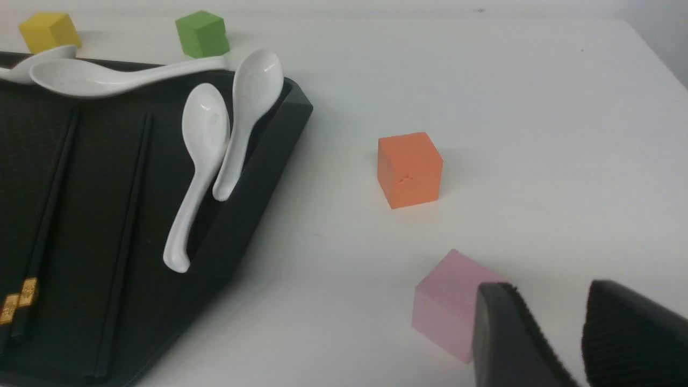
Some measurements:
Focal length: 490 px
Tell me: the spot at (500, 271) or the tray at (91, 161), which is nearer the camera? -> the spot at (500, 271)
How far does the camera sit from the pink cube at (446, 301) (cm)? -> 22.7 centimetres
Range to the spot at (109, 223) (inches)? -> 12.5 inches
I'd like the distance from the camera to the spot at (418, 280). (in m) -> 0.277 metres
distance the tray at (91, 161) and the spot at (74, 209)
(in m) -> 0.051 metres
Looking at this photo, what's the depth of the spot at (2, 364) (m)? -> 0.250 metres
